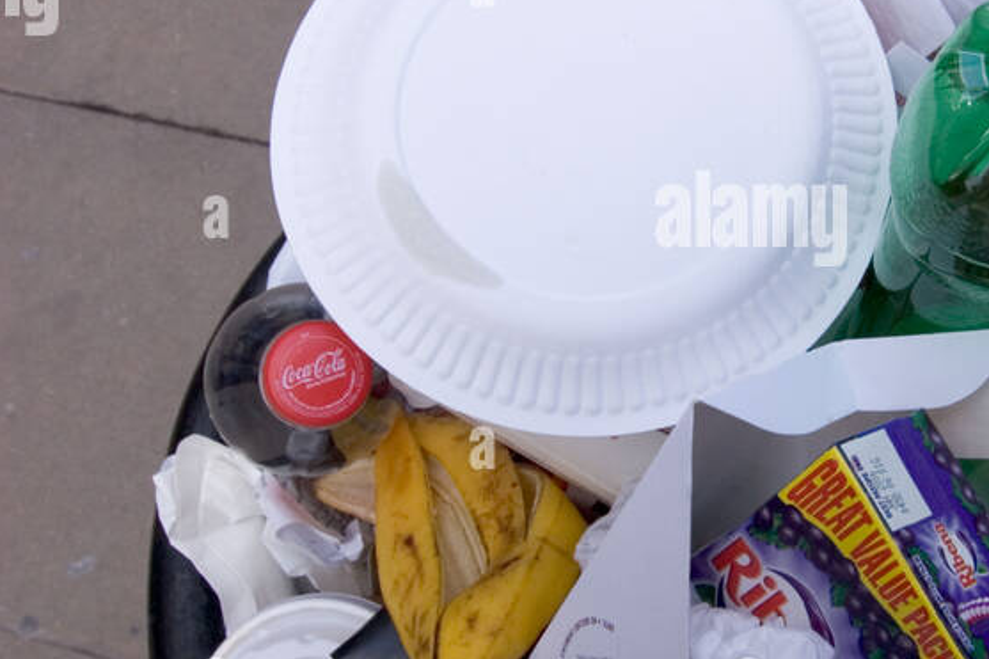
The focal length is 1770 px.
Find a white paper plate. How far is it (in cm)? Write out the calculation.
Pixel: (583, 139)
Edges: (277, 194), (888, 91)
Apparent size = sqrt((888 - 277)^2 + (194 - 91)^2) = 620 px
Real size: about 24.5 cm
Distance = focal length * real size / apparent size = 1770 * 24.5 / 620 = 69.9 cm
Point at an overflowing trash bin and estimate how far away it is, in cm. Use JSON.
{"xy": [743, 508], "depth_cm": 67.9}
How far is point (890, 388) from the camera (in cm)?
63.3
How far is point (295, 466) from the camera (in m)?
0.73
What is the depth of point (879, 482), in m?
0.61
